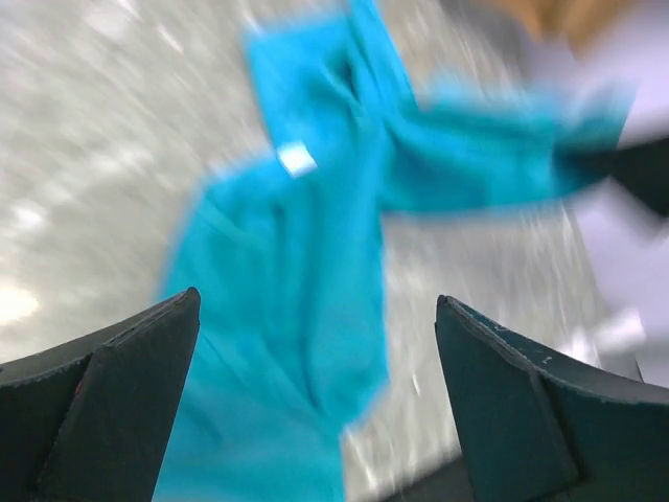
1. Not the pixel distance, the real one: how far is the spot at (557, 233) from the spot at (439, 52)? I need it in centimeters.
31.3 centimeters
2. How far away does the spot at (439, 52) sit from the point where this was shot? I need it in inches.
21.8 inches
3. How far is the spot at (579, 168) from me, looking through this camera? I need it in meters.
0.253 meters
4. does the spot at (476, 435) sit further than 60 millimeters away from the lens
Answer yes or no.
yes
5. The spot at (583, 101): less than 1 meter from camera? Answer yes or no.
yes
